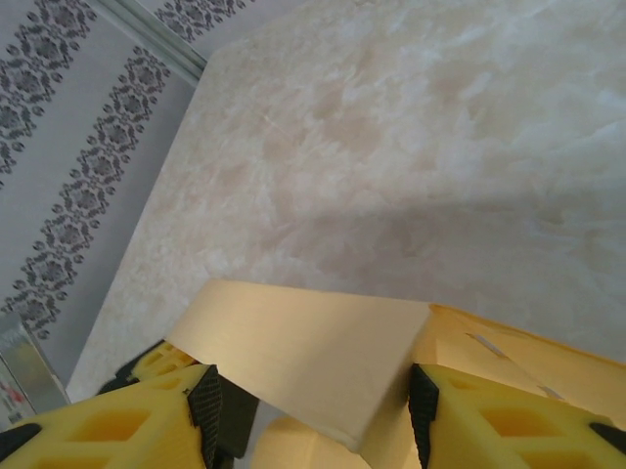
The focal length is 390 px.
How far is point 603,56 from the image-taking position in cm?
22.9

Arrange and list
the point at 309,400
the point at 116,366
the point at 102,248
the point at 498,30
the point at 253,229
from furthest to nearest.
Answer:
the point at 102,248 → the point at 116,366 → the point at 253,229 → the point at 498,30 → the point at 309,400

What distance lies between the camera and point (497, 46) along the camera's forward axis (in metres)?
0.283

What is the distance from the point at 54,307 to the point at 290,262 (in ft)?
1.436

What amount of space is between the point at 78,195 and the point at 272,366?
0.589 m

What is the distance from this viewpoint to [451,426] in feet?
0.224

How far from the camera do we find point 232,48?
2.064 feet

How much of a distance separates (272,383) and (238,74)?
54.4 centimetres

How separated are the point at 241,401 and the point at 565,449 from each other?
158 millimetres

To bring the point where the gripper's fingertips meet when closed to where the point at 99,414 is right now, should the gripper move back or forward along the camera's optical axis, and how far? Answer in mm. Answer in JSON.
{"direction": "back", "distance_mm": 25}

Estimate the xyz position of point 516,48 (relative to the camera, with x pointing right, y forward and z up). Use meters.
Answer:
(0.145, 0.271, 0.136)

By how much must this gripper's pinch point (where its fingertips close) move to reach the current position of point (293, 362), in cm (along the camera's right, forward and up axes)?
(-0.7, 2.9, -0.4)

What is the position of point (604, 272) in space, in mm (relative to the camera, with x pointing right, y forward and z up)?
(144, 188, -17)

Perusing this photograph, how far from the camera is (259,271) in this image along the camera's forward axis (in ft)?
1.186

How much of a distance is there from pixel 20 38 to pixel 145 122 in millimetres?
192

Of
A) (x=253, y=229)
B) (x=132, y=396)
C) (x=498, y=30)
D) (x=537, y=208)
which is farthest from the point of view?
(x=253, y=229)

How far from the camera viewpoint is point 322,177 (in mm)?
355

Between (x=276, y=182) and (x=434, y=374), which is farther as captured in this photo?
(x=276, y=182)

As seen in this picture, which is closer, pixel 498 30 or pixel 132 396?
pixel 132 396

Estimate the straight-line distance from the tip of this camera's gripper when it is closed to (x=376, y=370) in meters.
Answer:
0.015

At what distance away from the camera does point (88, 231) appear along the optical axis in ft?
1.967

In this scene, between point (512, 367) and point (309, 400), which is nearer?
point (309, 400)

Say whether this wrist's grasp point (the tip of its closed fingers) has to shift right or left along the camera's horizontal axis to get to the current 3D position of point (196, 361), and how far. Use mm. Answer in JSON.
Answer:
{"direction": "left", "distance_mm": 55}

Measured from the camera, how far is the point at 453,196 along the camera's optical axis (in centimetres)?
25.9

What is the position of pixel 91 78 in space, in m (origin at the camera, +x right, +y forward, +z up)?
(-0.349, 0.599, 0.252)

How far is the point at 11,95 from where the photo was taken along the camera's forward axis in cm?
52.8

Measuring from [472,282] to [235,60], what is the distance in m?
0.530
